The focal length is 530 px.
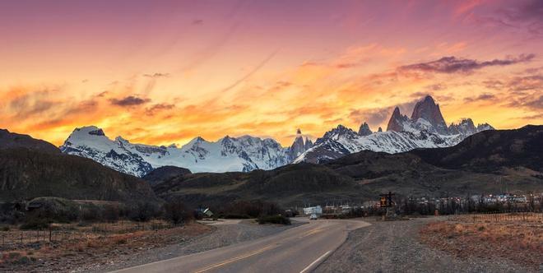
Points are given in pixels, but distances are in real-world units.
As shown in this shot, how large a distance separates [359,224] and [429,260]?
50.4m

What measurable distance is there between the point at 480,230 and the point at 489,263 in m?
21.4

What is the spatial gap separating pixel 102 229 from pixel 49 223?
17.5m

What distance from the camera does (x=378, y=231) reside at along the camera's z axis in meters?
53.1

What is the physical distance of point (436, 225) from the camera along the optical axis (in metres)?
58.1

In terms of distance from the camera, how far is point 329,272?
21.0 m

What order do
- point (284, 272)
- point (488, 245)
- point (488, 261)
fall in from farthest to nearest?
point (488, 245) → point (488, 261) → point (284, 272)

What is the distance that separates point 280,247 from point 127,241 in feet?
47.9

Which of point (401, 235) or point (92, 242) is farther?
point (401, 235)

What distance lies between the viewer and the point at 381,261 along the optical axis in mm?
25000

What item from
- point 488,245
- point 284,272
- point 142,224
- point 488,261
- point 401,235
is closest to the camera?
point 284,272

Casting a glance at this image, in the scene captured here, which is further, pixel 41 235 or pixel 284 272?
pixel 41 235

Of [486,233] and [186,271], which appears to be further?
[486,233]

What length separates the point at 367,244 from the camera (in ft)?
116

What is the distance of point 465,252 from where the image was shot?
95.3 ft

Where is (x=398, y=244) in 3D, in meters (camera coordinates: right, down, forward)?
(8.52, 7.25, 35.66)

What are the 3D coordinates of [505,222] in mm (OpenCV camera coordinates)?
(27483, 10095, 62438)

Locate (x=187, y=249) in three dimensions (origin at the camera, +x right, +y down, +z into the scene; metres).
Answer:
(-5.41, 7.33, 34.47)

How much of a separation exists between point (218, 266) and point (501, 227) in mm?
34005

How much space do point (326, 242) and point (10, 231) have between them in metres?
42.1

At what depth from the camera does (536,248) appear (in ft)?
90.8

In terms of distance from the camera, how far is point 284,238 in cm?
4231

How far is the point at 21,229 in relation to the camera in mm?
67062
